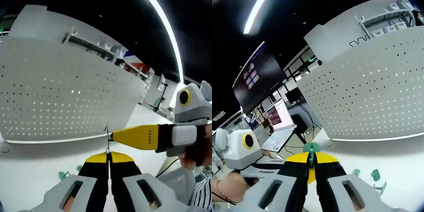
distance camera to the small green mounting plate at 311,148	12.6 cm.
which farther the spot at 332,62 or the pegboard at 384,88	The spot at 332,62.
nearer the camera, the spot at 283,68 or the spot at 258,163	The spot at 258,163.
